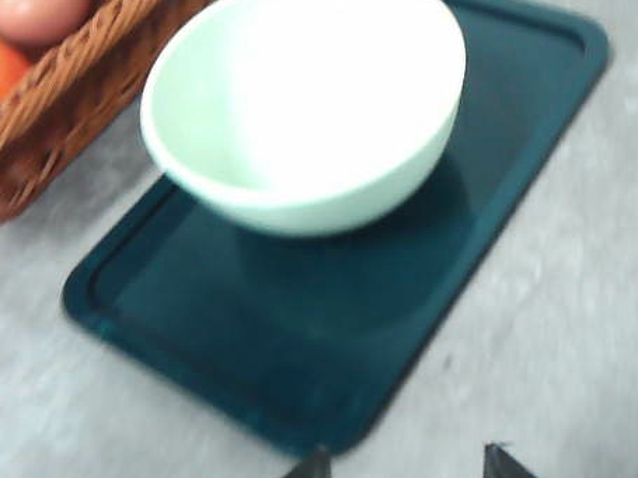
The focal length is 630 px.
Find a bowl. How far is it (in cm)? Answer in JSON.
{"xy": [300, 103], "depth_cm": 31.3}
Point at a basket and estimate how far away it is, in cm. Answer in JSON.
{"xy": [86, 79], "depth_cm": 31.0}
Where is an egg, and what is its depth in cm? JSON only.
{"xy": [32, 14], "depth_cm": 34.0}
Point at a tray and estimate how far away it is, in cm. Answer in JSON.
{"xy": [295, 334], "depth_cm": 27.0}
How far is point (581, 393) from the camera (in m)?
0.247
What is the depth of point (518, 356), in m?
0.258
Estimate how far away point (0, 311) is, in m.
0.301
